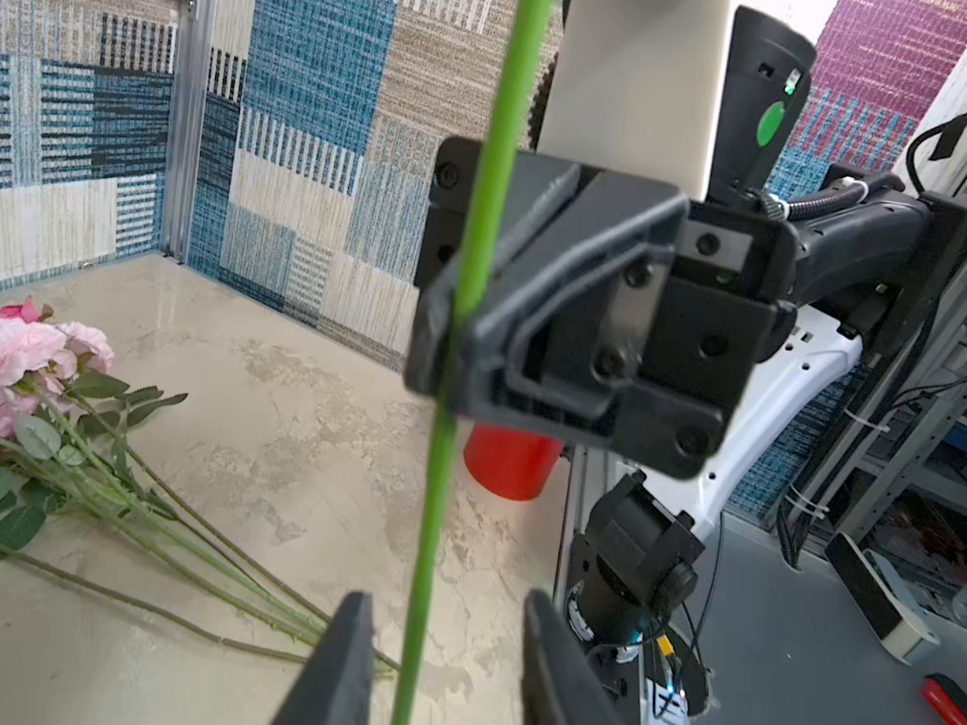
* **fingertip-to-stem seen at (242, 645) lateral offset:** left: 15.2 cm
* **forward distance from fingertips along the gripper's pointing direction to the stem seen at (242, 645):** 18.2 cm
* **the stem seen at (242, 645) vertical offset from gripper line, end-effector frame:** down: 28.6 cm
